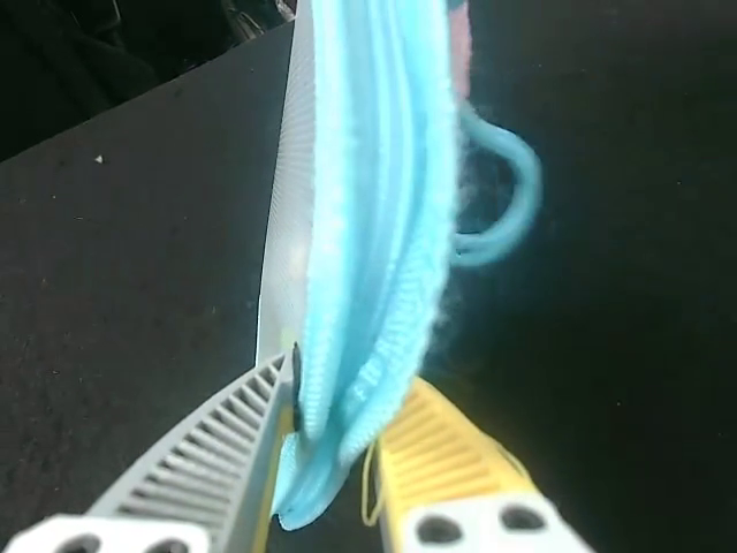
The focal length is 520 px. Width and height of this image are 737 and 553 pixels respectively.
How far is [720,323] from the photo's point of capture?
238 millimetres

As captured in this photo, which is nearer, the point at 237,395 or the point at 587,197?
the point at 237,395

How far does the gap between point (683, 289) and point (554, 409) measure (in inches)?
3.43

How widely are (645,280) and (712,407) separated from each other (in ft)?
0.219

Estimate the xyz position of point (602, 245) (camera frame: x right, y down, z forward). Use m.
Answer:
(0.124, -0.018, 0.277)

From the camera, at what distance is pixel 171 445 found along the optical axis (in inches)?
3.64

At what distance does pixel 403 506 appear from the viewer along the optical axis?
8.3 cm

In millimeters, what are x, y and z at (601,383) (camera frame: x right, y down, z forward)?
(108, 47, 241)

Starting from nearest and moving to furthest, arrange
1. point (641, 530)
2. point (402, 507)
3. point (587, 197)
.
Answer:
1. point (402, 507)
2. point (641, 530)
3. point (587, 197)

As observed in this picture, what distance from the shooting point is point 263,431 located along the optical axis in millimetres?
98

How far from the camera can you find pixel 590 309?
261 mm

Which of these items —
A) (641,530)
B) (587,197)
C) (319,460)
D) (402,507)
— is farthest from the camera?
(587,197)

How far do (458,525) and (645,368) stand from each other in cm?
20.1

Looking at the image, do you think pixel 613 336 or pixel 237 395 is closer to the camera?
pixel 237 395

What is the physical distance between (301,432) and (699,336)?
20.5cm

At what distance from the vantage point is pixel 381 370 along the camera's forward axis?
106 millimetres

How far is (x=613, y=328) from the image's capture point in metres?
0.253

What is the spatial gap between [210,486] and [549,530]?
5.2 centimetres

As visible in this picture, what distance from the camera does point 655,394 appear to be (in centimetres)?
23.2

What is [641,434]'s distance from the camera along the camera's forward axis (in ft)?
0.740

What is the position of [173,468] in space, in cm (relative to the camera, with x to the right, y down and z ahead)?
(-3.3, 3.2, 8.8)

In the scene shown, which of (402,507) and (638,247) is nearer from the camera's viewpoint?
(402,507)

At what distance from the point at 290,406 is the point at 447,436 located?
0.036 m
